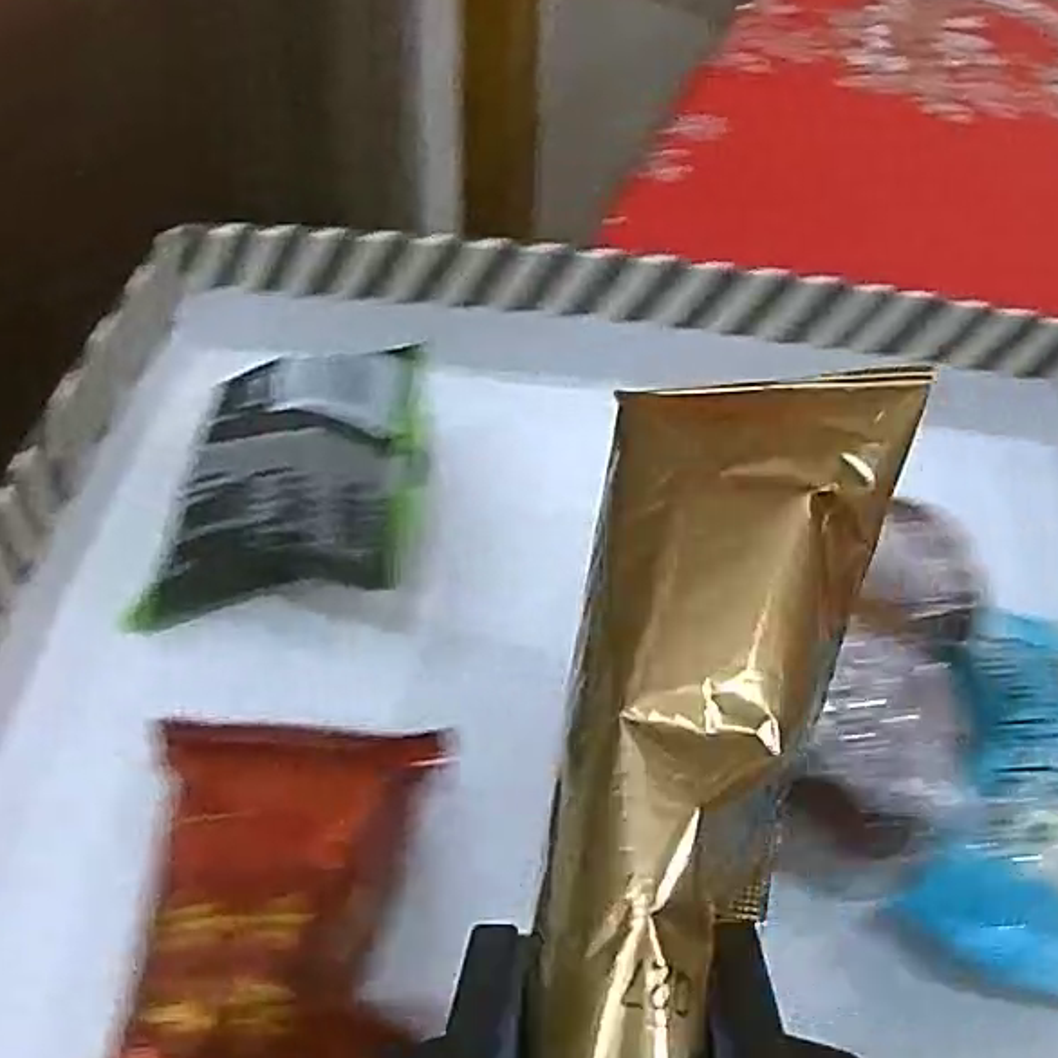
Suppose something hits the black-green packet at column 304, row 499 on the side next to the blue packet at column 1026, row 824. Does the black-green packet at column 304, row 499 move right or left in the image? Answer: Left.
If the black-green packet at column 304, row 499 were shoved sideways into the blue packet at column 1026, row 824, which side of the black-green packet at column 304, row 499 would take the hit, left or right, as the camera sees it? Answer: Right.
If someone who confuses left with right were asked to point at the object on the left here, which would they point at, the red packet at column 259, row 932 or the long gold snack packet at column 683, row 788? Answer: The long gold snack packet.
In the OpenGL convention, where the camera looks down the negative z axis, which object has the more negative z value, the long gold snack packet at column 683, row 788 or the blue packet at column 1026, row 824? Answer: The blue packet.
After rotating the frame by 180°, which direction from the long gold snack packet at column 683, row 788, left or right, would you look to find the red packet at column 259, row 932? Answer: Right.
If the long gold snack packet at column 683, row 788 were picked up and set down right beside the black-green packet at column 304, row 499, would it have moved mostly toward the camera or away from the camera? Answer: Away from the camera.
